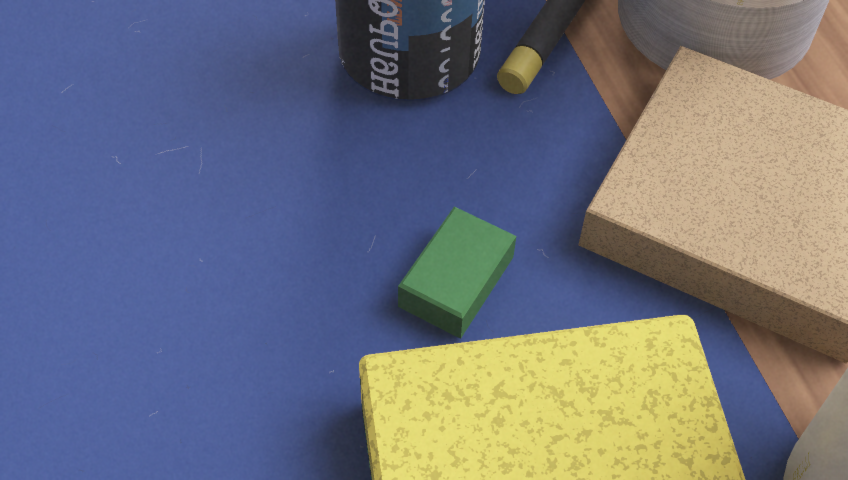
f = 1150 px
In camera coordinates, the point at (x=792, y=395) has a depth of 35.6 cm.
In the real scene, the point at (x=826, y=143) and the block at (x=456, y=272) are separated by 13.3 cm, point to point.
In camera coordinates, the block at (x=456, y=272) has a depth of 36.2 cm.
The distance between the lens and the point at (x=381, y=368) is 32.4 cm.
